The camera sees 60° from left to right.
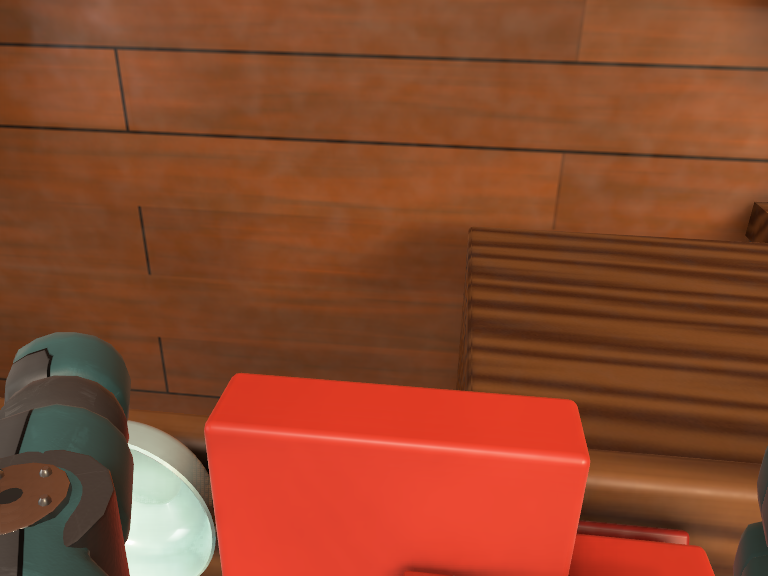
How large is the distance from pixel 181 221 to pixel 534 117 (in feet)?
2.17

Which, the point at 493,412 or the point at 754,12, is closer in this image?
the point at 493,412

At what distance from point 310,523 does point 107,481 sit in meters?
0.31

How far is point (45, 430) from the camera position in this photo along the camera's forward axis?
13.0 cm

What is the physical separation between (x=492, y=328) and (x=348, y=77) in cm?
55.3

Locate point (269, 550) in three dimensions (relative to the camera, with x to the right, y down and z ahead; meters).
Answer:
(-0.072, 0.165, 0.420)

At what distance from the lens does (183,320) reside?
134.4 cm

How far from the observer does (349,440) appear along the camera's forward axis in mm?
376

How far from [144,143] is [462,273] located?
24.27 inches

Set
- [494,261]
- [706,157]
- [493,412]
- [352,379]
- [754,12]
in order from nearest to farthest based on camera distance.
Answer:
[493,412] → [494,261] → [754,12] → [706,157] → [352,379]

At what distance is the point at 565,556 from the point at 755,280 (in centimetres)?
64.0

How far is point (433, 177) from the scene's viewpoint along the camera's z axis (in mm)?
1155

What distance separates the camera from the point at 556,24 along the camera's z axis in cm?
102.7

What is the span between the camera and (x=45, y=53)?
114.0cm

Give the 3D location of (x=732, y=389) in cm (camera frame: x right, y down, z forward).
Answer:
(34.0, 9.9, 65.2)

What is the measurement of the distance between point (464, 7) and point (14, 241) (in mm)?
956

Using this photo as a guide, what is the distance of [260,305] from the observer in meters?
1.31

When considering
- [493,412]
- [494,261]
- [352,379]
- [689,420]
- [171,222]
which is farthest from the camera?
[352,379]

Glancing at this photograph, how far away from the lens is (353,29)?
1.06 metres

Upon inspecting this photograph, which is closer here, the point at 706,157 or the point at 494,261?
the point at 494,261

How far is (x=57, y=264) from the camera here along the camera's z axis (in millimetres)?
1321

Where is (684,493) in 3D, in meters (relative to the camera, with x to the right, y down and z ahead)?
(0.214, 0.146, 0.475)

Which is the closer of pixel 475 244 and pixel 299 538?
pixel 299 538
